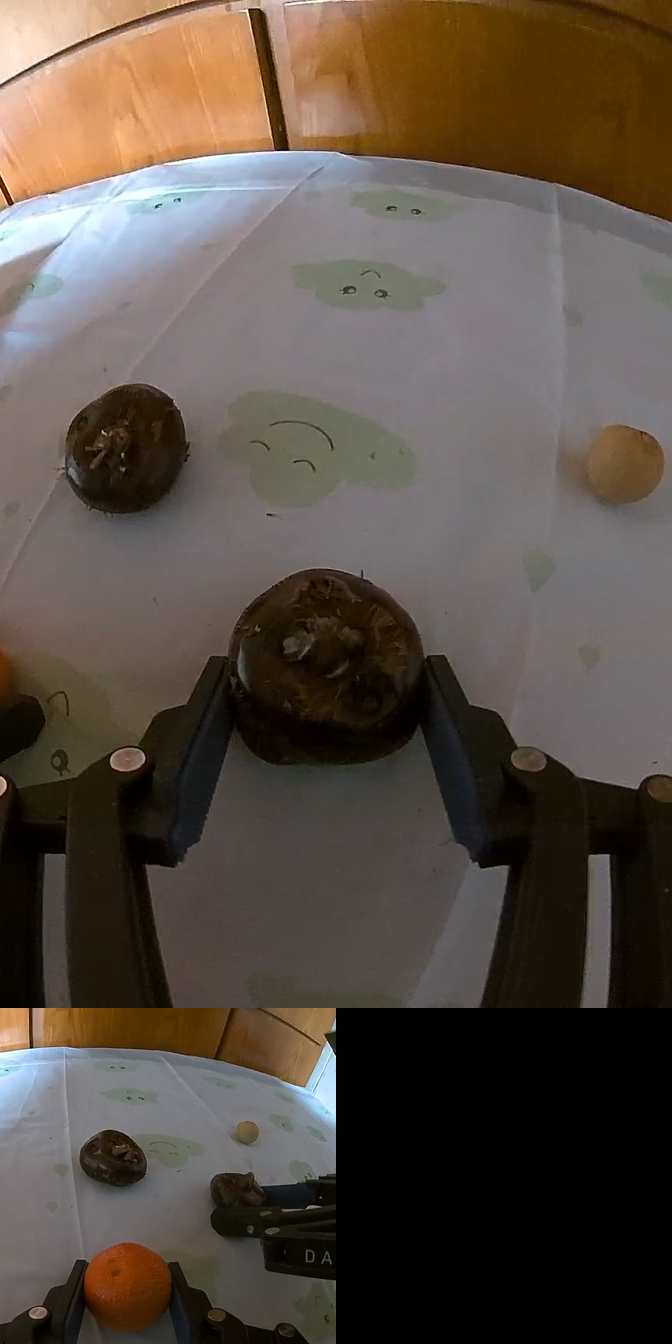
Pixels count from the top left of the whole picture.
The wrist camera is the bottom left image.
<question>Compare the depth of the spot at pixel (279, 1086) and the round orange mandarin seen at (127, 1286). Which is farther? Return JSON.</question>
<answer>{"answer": "spot at pixel (279, 1086)"}</answer>
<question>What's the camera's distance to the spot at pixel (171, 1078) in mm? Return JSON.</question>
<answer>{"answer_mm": 336}</answer>
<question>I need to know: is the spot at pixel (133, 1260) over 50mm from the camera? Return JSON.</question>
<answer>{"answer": true}</answer>
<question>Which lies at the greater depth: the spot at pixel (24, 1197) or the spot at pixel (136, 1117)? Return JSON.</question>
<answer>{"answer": "spot at pixel (136, 1117)"}</answer>
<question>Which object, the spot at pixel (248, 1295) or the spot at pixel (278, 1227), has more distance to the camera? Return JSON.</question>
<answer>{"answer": "spot at pixel (248, 1295)"}</answer>
